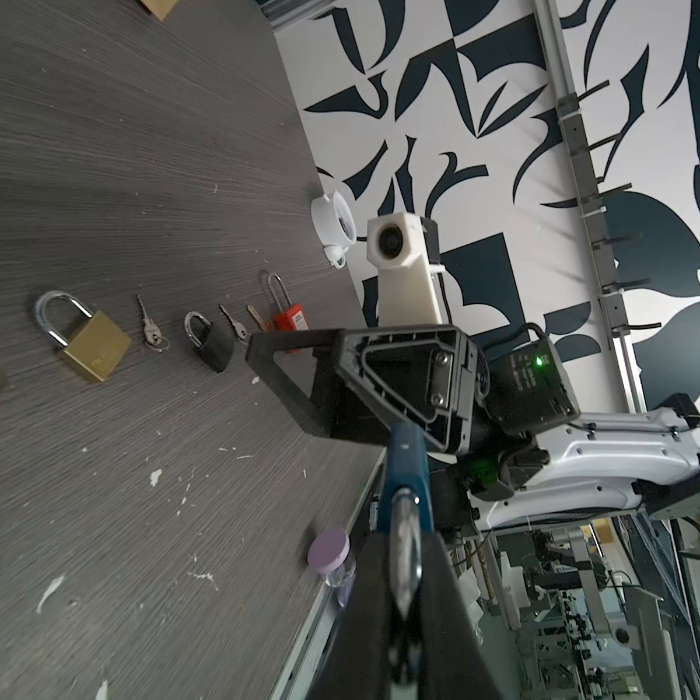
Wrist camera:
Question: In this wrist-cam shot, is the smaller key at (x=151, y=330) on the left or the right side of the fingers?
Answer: Confirmed: left.

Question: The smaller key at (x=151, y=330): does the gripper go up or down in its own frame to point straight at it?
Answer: For pointing at the smaller key at (x=151, y=330), the required vertical shift in the gripper's own frame is down.

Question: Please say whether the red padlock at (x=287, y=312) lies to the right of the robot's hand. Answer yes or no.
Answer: no

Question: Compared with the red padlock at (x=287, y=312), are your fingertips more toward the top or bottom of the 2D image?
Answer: The fingertips are nearer the bottom of the 2D image than the red padlock at (x=287, y=312).

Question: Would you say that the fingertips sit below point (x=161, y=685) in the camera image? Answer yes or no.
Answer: No.

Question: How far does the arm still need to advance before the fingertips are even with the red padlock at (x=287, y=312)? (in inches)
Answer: 13.7 inches in the pointing direction.

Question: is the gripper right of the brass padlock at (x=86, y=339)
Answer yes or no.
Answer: yes

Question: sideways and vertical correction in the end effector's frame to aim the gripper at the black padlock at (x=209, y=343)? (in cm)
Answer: Move 15.6 centimeters to the left and 6.5 centimeters down.

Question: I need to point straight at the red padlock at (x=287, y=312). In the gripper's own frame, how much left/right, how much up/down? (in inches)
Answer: To line the gripper up with the red padlock at (x=287, y=312) in its own frame, it should move 4.8 inches to the left and 3.6 inches down.

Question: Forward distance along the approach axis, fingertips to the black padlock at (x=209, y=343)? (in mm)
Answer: Looks like 231 millimeters.

